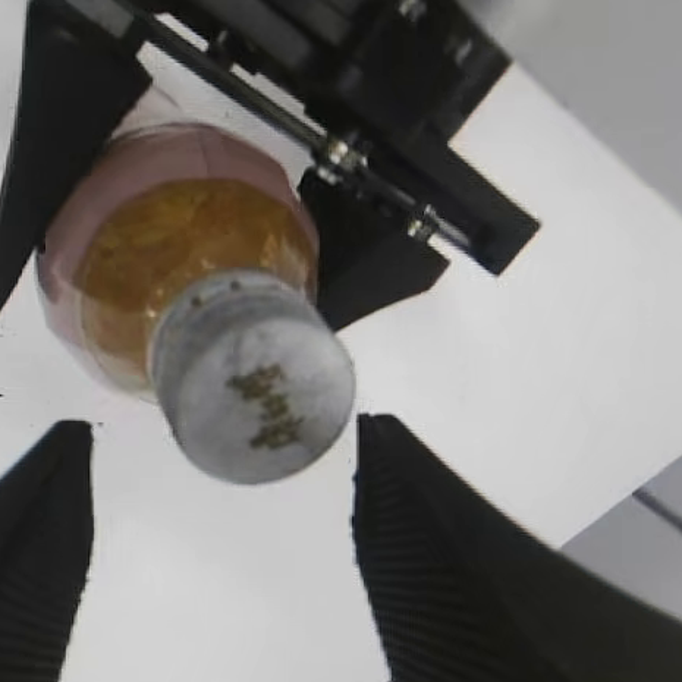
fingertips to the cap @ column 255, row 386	3 cm.
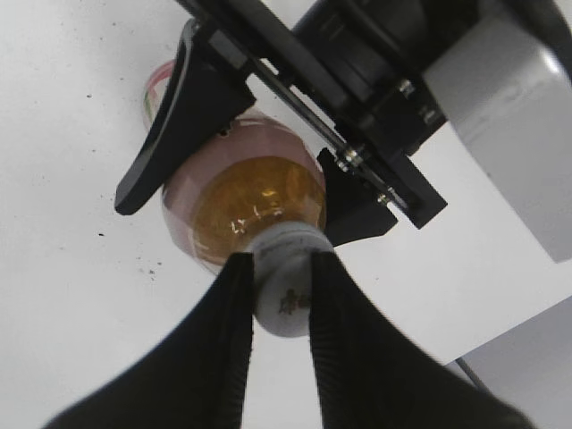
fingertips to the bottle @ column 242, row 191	3 cm.
